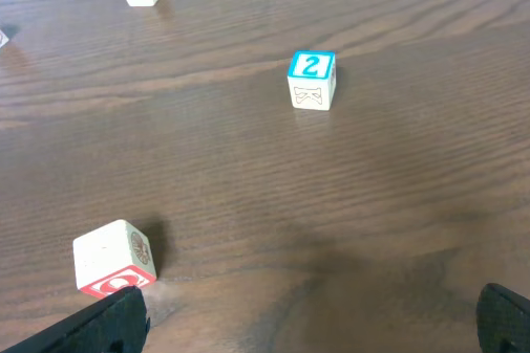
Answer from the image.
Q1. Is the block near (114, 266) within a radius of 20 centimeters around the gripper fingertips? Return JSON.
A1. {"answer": true}

